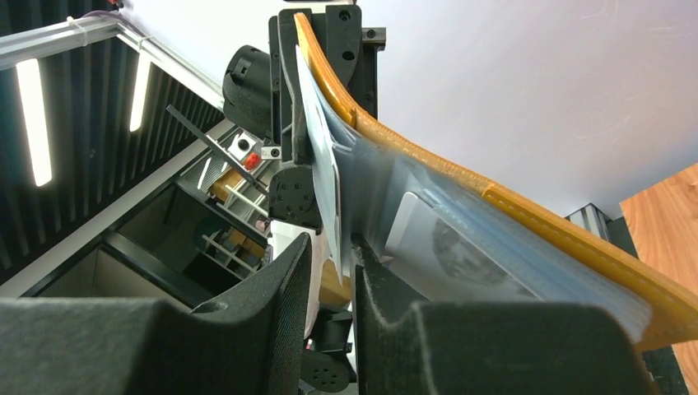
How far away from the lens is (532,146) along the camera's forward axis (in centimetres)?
58.6

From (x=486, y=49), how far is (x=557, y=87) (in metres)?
0.12

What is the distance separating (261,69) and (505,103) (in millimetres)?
418

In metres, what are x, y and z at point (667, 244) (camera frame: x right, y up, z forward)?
(0.412, -0.063, 0.450)

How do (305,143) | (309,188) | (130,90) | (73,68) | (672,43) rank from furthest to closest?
(130,90) → (73,68) → (672,43) → (309,188) → (305,143)

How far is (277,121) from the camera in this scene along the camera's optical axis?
255 mm

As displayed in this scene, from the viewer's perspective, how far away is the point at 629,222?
0.52m

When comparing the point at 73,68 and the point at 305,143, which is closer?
the point at 305,143

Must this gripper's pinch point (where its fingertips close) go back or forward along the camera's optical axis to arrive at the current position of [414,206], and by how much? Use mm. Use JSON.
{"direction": "back", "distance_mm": 29}

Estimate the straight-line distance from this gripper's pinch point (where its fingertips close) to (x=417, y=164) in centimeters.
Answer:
5.4

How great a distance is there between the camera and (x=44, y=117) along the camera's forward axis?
2.46m

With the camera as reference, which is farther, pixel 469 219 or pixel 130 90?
pixel 130 90

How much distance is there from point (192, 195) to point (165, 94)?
4.022 ft

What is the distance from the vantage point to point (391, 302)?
0.08m

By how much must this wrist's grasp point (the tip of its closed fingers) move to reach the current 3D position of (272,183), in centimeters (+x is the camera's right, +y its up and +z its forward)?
(-6.3, 3.1, 18.7)

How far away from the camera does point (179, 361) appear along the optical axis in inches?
1.51

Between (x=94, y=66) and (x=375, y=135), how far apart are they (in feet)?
10.74

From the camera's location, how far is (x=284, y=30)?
0.21 meters

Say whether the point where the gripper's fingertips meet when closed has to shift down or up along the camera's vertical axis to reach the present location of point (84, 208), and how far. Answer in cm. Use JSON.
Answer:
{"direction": "down", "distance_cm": 10.9}

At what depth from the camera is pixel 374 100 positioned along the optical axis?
0.24m

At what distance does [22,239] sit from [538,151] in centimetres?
385.1

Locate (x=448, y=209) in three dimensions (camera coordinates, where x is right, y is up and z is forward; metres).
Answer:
(0.032, -0.004, 0.111)

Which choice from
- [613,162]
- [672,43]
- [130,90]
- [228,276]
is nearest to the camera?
[672,43]

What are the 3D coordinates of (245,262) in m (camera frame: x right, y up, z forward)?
(-1.241, -0.828, 4.396)

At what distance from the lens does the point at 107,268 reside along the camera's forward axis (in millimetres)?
3839

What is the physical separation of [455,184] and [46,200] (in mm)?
3784
